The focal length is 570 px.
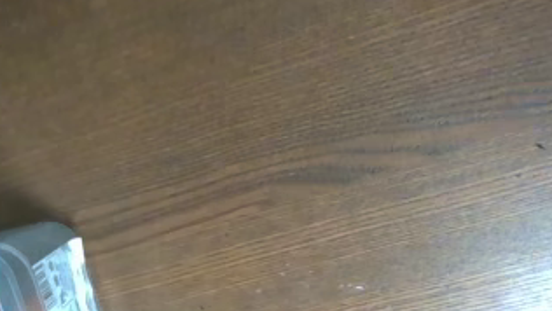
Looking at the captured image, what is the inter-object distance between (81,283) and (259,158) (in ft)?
0.402

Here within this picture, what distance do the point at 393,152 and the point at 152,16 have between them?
0.149 m

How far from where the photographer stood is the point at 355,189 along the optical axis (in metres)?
0.312

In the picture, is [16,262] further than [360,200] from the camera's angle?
No

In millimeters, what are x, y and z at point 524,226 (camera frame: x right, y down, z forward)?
(129, 37, 309)

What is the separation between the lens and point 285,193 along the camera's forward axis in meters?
0.315

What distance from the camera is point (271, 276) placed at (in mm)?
322

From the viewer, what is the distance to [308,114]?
309 millimetres

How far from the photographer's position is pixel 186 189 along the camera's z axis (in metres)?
0.318

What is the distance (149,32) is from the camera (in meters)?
0.308

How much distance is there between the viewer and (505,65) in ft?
0.981

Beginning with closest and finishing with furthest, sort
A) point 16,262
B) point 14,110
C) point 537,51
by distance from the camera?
point 16,262 → point 537,51 → point 14,110

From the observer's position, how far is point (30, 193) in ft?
1.066

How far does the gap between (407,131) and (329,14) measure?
0.074m

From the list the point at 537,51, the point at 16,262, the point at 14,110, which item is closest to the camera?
the point at 16,262

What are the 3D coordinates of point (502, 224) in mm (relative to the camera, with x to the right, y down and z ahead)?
(118, 37, 310)

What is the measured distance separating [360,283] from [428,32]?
13.9 cm

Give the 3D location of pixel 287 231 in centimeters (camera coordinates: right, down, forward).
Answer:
(0.6, 4.2, 31.8)

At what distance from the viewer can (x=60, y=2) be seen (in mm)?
309

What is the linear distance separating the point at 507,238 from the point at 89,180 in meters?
0.232

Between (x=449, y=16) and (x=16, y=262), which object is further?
(x=449, y=16)

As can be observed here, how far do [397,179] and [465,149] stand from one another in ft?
0.123
